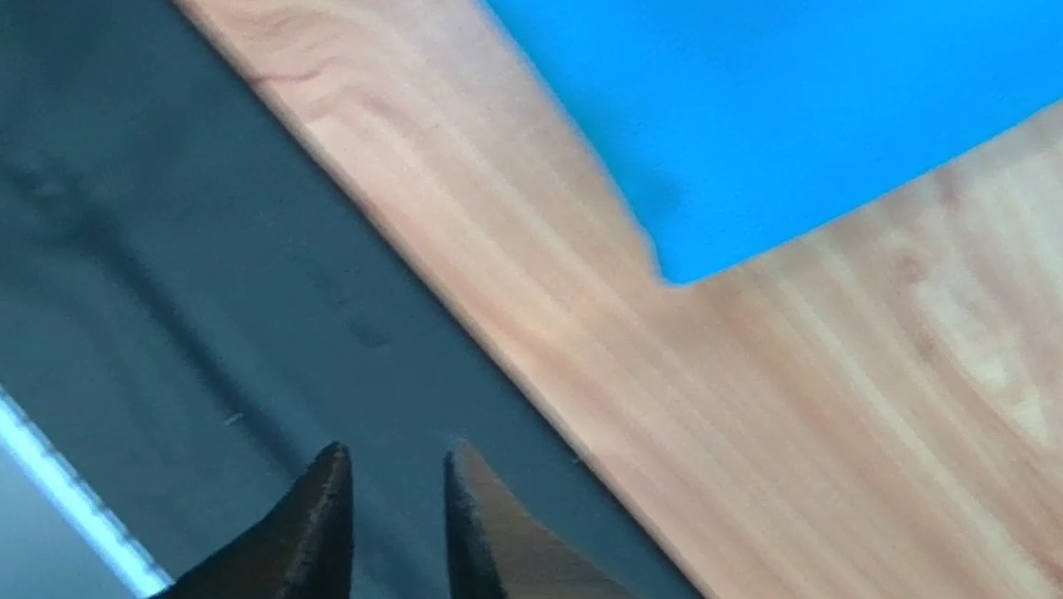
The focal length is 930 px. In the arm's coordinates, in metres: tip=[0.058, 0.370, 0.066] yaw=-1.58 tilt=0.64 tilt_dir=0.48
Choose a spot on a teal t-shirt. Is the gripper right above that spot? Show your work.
Teal t-shirt: at (837, 3)
Where the gripper would land: (499, 339)
Gap right in the image ≈ 0.059 m
Gap up in the image ≈ 0.069 m
Image right, in the arm's axes = (cos(yaw), sin(yaw)) = (cos(-1.58), sin(-1.58)) = (-0.009, -1.000)
Image up, in the arm's axes = (-sin(yaw), cos(yaw)) = (1.000, -0.009)
Move = gap right × image right + gap up × image up = 0.059 × (-0.009, -1.000) + 0.069 × (1.000, -0.009) = (0.068, -0.060) m
Target = tip + move = (0.058, 0.370) + (0.068, -0.060) = (0.126, 0.310) m
Distance to move = √(0.068² + (-0.060)²) = 0.091 m
Lined up (within 0.02 m)? 0.091 ≥ 0.02, so no
